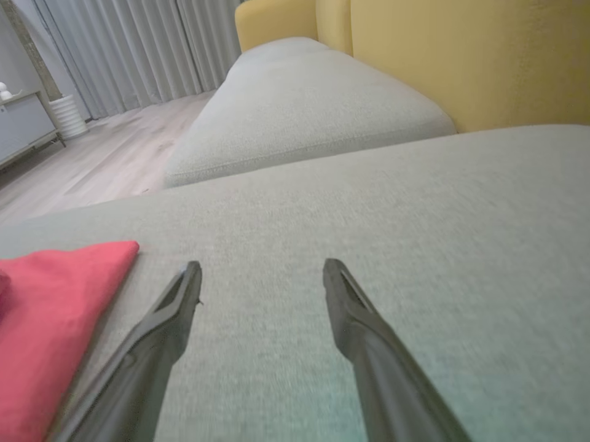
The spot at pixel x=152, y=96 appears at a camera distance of 345.0 centimeters.
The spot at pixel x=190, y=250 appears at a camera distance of 23.9 centimeters.
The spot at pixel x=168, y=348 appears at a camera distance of 7.1 centimeters.
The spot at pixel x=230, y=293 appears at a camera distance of 19.4 centimeters.
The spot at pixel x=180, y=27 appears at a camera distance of 314.1 centimeters.
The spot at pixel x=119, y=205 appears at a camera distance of 35.8 centimeters.
